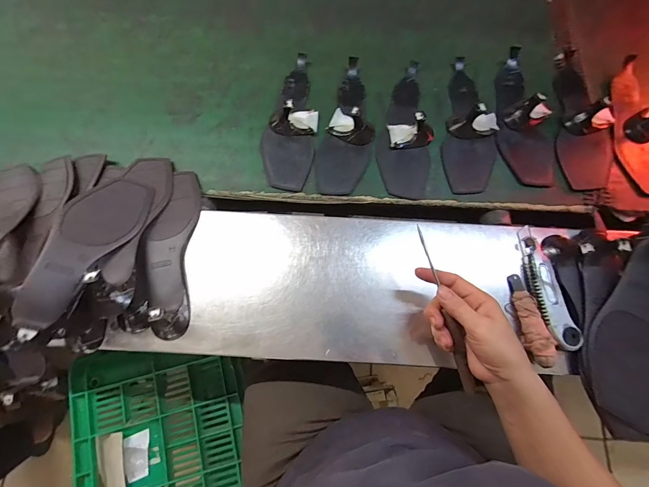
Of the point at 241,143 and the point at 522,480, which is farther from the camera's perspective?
the point at 241,143

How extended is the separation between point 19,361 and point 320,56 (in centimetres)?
63.7

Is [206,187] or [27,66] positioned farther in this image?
[27,66]

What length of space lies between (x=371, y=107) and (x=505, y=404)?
0.467 meters

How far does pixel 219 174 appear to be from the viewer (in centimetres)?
50.6

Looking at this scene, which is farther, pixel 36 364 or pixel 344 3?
pixel 344 3

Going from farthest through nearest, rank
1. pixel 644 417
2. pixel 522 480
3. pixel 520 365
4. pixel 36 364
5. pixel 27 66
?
pixel 27 66 → pixel 36 364 → pixel 644 417 → pixel 520 365 → pixel 522 480

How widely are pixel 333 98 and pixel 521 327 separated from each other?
0.446 metres

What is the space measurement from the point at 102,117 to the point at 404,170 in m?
0.509

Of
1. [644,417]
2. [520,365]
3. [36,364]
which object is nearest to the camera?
[520,365]

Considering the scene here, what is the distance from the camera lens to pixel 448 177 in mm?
504

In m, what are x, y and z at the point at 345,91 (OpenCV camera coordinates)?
(0.036, -0.257, 0.545)

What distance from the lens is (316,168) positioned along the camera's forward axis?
51.5 centimetres

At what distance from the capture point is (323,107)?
537 mm

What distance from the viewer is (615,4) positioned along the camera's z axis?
0.610 meters

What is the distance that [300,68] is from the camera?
55.5 centimetres

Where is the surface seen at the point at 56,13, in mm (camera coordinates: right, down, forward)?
(-500, -429, 601)

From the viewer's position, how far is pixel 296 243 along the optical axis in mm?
460

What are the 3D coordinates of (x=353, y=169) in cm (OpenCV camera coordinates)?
(4.6, -11.8, 51.1)

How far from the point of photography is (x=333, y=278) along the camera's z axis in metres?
0.441

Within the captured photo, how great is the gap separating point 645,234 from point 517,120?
0.789ft

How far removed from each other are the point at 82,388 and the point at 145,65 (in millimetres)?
602

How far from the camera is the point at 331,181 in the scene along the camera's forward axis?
50.7 centimetres
